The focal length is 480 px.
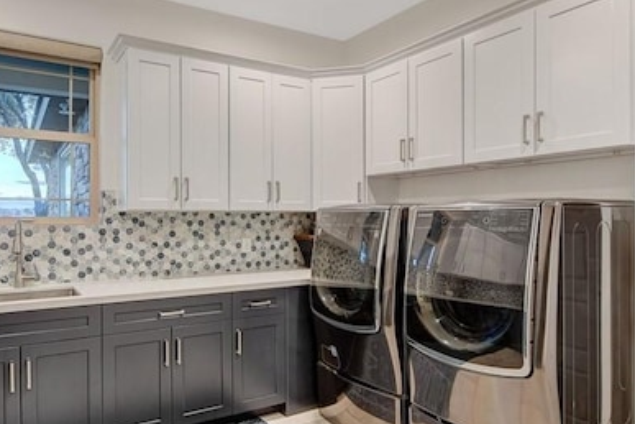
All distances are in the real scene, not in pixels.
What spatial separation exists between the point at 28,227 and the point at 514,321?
2.70m

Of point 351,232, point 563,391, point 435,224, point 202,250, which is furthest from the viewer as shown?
point 202,250

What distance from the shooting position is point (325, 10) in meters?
3.66

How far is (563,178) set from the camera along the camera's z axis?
277 centimetres

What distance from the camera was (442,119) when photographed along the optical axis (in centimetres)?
310

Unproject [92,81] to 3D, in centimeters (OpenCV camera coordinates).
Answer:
(-153, -89, 314)

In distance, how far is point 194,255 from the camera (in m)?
3.45

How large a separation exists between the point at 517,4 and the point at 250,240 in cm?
232

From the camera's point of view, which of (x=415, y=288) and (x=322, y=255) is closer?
(x=415, y=288)

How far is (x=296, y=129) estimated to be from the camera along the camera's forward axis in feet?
11.9

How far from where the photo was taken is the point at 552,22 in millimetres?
2516

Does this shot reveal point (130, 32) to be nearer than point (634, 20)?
No

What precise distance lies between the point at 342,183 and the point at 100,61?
6.24 ft

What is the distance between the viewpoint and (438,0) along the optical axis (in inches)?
138

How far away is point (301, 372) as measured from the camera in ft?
10.5

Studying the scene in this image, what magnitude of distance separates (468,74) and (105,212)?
2423 mm

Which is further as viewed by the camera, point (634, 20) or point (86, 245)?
point (86, 245)

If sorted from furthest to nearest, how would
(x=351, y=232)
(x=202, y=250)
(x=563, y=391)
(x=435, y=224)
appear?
(x=202, y=250), (x=351, y=232), (x=435, y=224), (x=563, y=391)

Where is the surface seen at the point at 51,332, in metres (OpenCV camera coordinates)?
(-1.35, 0.61, 2.31)

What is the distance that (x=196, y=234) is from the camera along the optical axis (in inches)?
136

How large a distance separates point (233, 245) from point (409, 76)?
1745 mm

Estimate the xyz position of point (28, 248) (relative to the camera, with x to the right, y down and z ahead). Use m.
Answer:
(-1.77, 0.23, 2.78)

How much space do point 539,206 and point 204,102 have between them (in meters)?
2.14
